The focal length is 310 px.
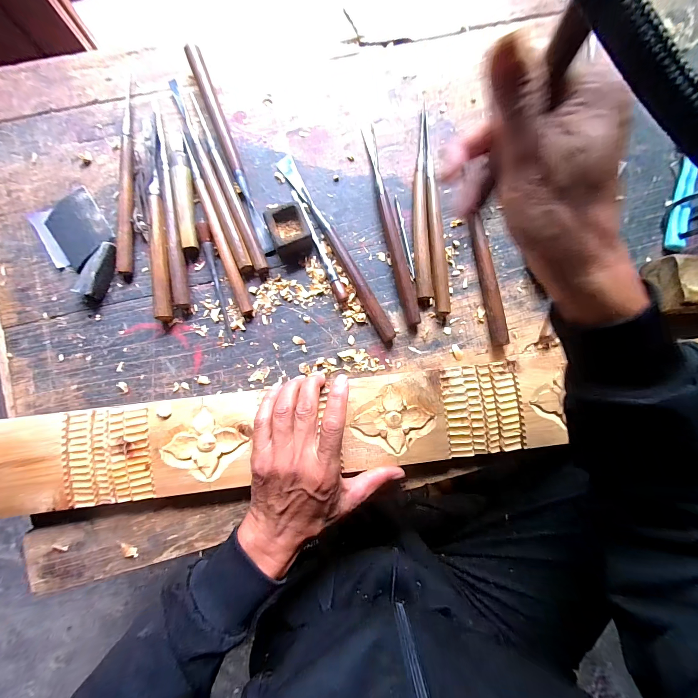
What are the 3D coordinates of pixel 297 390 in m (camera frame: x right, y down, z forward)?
(-0.053, 0.043, 0.319)

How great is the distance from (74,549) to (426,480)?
0.402 meters

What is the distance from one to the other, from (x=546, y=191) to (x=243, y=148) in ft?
1.187

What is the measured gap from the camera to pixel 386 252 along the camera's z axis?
38.4cm

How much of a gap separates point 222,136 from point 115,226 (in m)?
0.167

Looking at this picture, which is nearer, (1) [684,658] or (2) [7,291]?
(1) [684,658]

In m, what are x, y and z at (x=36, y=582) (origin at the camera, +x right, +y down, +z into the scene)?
(-0.344, 0.257, 0.339)

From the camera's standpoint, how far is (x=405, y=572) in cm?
37.5

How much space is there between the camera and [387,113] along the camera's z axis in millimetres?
398

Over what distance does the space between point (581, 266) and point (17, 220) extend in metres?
0.574

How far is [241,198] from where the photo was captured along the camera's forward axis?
0.376 meters

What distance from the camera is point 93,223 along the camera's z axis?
36.0cm

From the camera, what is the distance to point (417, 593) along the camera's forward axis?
1.196 ft

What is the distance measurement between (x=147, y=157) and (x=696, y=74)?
2.402ft

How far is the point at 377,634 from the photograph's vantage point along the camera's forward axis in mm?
286

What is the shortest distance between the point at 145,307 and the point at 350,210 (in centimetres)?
27.8

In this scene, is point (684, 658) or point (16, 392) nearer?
point (684, 658)

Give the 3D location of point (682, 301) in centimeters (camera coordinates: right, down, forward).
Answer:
(37.9, -5.4, 35.1)

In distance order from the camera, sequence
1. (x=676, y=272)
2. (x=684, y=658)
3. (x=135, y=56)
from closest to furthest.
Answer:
(x=684, y=658), (x=676, y=272), (x=135, y=56)

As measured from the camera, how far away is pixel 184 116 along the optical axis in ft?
1.247

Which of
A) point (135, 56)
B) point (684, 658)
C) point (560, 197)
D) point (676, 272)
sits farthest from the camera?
point (135, 56)

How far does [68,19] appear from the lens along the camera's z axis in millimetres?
713

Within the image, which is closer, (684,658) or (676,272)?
(684,658)
